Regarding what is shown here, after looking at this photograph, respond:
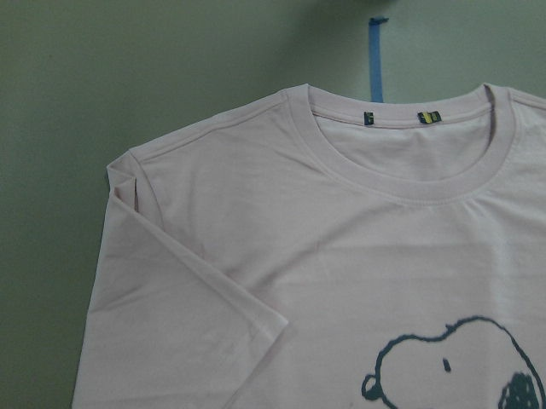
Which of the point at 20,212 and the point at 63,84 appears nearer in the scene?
the point at 20,212

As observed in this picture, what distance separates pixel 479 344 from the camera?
27.1 centimetres

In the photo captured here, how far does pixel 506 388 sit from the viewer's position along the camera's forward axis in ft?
0.861

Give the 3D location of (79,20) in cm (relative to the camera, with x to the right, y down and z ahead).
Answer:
(-17.1, -16.5, 34.9)

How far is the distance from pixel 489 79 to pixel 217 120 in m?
0.241

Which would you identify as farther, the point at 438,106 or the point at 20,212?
the point at 438,106

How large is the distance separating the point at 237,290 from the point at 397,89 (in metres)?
0.217

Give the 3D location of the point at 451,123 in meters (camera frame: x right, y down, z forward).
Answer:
(0.149, -0.069, 0.331)

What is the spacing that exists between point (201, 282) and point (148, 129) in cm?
13.1

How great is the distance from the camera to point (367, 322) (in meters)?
0.269

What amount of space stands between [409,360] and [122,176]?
0.793 ft

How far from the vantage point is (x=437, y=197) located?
0.307m

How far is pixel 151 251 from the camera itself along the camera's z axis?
11.05 inches

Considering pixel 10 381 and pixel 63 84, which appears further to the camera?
pixel 63 84

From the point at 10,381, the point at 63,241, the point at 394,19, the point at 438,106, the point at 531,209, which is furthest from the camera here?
the point at 394,19

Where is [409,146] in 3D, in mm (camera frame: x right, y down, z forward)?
(110, -49, 321)

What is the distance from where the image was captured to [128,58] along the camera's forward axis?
338mm

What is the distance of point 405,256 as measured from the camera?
29.0 cm

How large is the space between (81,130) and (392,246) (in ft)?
0.838

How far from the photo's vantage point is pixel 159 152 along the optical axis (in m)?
0.307

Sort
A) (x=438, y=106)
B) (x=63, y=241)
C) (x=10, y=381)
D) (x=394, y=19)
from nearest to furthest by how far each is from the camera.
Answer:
(x=10, y=381) < (x=63, y=241) < (x=438, y=106) < (x=394, y=19)

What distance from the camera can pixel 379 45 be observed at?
356 millimetres
